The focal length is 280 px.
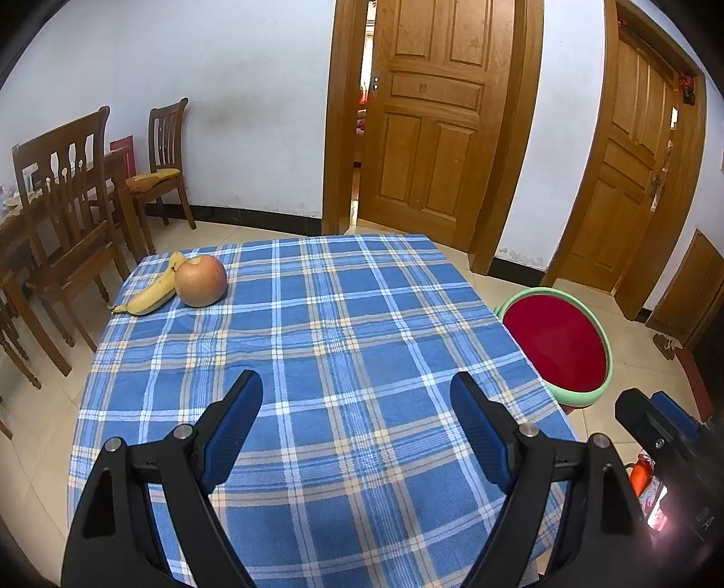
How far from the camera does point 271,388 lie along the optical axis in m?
0.26

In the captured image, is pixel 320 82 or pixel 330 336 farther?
pixel 320 82

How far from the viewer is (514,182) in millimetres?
1103

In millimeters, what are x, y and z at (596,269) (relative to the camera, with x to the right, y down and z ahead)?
(1677, -211, 1424)

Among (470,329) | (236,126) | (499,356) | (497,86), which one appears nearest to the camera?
(499,356)

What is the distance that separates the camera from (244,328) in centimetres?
31.2

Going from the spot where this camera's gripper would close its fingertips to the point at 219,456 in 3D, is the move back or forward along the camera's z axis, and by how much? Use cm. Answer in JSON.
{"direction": "back", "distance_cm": 6.4}

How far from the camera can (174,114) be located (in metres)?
1.14

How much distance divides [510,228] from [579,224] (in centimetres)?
42.7

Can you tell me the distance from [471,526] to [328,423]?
162 millimetres

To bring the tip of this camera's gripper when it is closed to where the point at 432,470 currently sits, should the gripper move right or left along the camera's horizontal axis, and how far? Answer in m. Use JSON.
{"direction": "right", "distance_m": 0.065}

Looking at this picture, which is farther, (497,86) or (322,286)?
(497,86)

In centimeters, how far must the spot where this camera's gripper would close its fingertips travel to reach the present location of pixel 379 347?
18.2

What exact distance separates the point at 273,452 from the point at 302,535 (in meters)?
0.08

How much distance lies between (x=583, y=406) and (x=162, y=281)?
0.62 m

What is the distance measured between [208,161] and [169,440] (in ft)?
6.15

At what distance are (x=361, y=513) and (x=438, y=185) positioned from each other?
1625mm

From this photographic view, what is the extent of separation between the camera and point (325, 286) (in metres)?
0.39

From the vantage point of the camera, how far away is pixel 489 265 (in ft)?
4.63

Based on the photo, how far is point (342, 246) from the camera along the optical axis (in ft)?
1.56

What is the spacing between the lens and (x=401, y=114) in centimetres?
132.7

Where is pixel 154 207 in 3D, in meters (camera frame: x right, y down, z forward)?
(-1.623, -0.728, 1.680)

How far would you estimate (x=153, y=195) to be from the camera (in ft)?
3.95

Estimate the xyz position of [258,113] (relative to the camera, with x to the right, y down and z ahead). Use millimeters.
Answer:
(-548, -1011, 1196)

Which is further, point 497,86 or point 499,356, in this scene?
point 497,86

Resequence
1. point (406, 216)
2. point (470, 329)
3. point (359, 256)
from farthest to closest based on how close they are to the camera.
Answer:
point (406, 216), point (359, 256), point (470, 329)

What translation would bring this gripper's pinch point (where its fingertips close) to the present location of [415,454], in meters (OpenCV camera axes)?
(0.050, 0.102, 0.085)
